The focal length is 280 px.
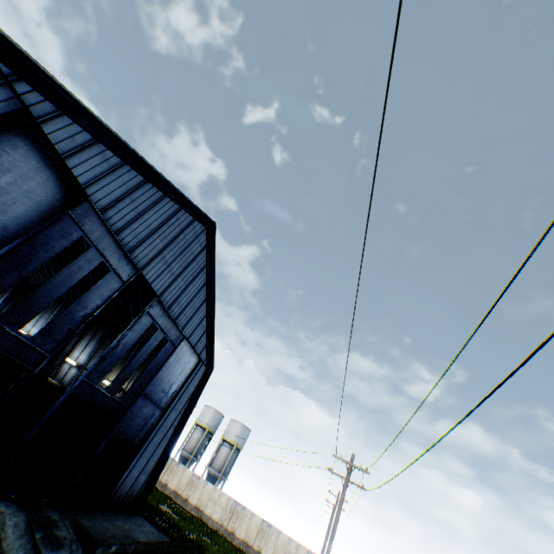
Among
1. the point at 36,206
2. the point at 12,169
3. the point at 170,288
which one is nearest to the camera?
the point at 12,169

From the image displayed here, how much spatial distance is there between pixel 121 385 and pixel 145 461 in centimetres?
812

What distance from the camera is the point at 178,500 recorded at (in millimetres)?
36312

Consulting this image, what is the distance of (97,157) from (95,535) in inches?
703

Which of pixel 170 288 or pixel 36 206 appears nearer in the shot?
pixel 36 206

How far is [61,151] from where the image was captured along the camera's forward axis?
10.7 m

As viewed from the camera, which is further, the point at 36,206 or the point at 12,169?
the point at 36,206

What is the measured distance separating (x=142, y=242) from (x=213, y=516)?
123ft

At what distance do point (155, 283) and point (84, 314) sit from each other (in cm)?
424

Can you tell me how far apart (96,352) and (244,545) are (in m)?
28.4

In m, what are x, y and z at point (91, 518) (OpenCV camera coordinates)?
(-10.08, 13.09, 15.04)

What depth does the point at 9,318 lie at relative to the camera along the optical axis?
10453 mm

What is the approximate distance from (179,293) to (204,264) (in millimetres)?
2934

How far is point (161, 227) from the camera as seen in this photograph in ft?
52.5

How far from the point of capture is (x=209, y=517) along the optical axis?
34812 millimetres

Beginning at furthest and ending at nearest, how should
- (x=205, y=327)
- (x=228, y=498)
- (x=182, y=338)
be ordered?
1. (x=228, y=498)
2. (x=205, y=327)
3. (x=182, y=338)

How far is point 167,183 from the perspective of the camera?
15.3 meters

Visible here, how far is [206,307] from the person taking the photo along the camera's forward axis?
71.9 ft

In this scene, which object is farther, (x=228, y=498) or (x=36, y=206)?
(x=228, y=498)

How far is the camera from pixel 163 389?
1975cm

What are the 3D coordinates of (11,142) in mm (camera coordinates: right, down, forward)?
(-9354, -4745, 9766)

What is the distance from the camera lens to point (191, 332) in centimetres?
2109

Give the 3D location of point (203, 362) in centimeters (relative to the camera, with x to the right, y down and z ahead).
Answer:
(-621, 724, 2352)
